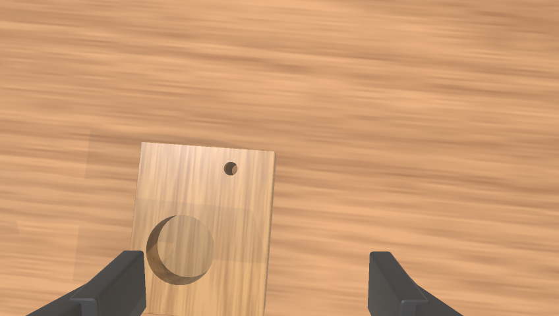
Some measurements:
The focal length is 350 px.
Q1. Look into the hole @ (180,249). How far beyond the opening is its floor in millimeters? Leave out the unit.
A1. 17

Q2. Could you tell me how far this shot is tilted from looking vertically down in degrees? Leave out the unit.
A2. 5

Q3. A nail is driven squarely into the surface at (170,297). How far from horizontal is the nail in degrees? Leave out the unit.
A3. 90

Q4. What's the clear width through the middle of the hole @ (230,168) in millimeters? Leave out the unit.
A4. 8

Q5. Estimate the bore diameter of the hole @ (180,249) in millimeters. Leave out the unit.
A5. 37

